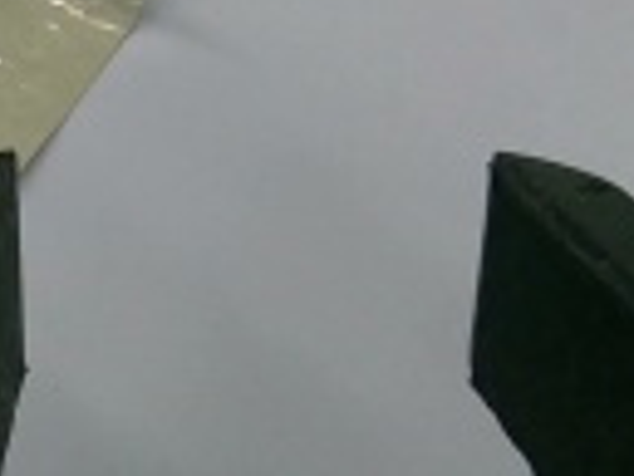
proximity winner the point at (434, 76) vs the point at (415, 463): The point at (415, 463).
the point at (503, 370) distance from viewpoint: 100 millimeters.
depth of the point at (218, 120): 188 millimeters.
